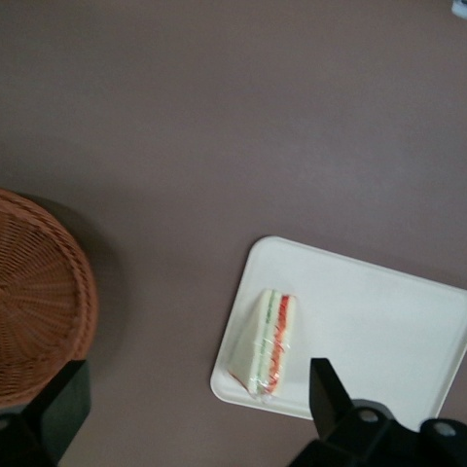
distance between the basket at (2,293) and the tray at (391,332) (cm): 56
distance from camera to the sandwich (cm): 51
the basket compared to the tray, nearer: basket
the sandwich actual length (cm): 14
